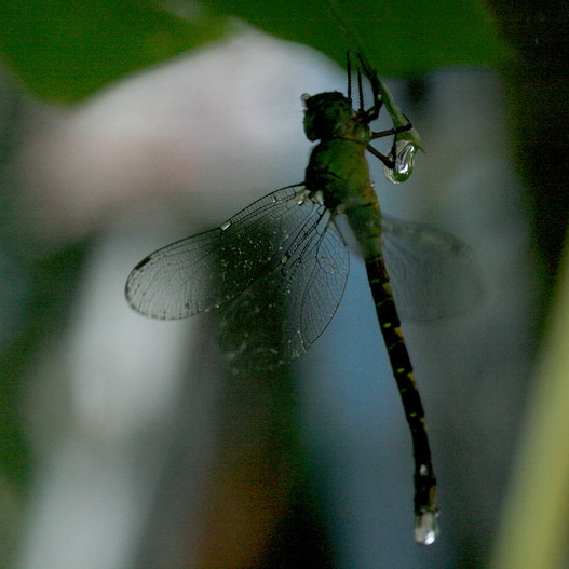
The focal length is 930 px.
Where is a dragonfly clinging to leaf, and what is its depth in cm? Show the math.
Position in the image: (315, 265)
Edges: (259, 200), (436, 532)
Apparent size = sqrt((436 - 259)**2 + (532 - 200)**2) = 376 px
True size ~ 5.2 cm
Distance = focal length * true size / apparent size = 930 * 5.2 / 376 = 12.9 cm
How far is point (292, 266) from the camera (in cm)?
12.9
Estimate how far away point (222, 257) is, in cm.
12.8
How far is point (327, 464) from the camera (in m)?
0.19
